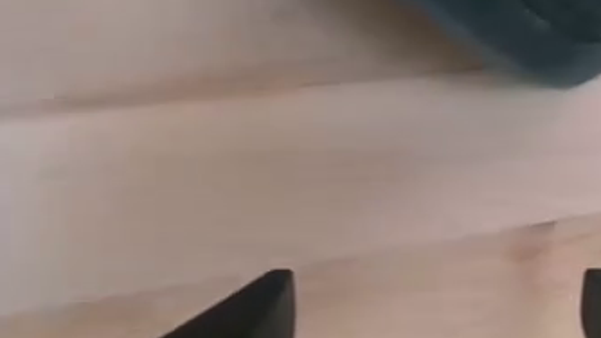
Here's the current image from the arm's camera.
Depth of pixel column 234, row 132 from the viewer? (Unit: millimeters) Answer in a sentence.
The distance between the lens and pixel column 234, row 132 is 154 mm.
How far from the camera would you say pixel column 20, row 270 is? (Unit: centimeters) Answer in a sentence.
Pixel column 20, row 270 is at a depth of 15.3 cm.
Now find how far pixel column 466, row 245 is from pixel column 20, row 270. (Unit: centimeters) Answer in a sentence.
A string stretched from pixel column 20, row 270 to pixel column 466, row 245 would measure 11.8 cm.
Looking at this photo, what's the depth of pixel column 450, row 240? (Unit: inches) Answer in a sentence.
Looking through the camera, pixel column 450, row 240 is about 6.6 in away.
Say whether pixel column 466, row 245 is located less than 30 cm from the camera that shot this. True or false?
True
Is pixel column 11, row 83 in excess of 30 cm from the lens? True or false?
False
